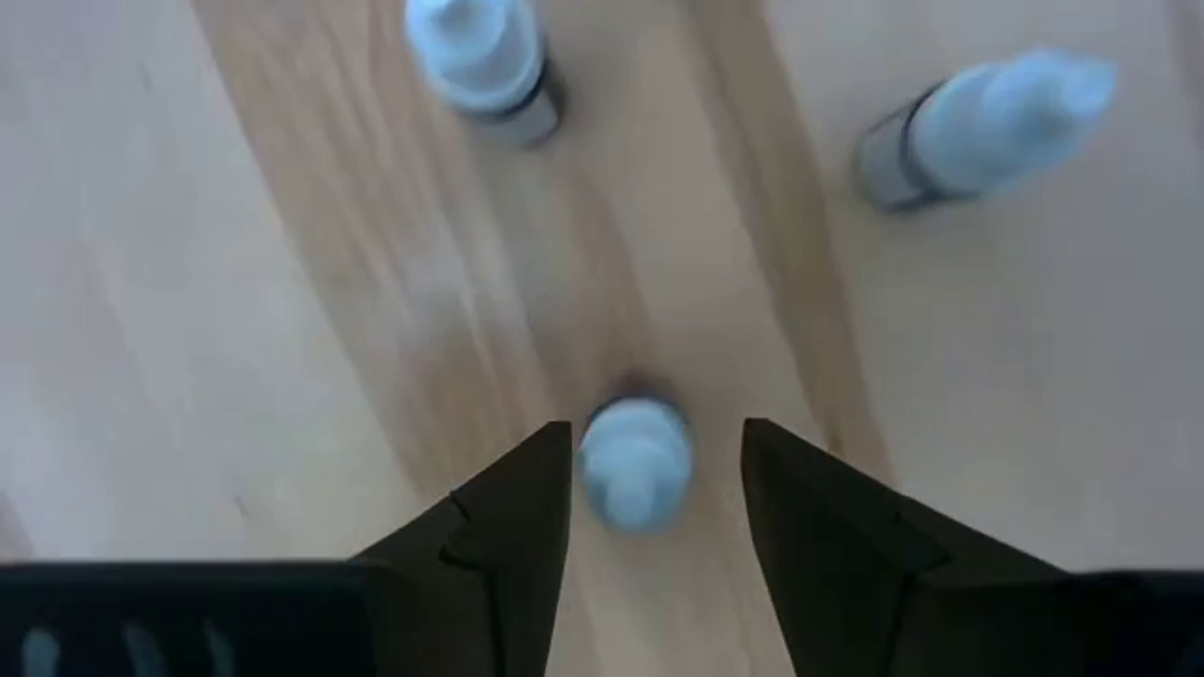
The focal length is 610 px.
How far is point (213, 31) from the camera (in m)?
0.128
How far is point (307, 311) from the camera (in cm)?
13.0
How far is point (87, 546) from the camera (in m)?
0.141
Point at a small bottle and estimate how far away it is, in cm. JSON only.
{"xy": [998, 123], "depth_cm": 7.9}
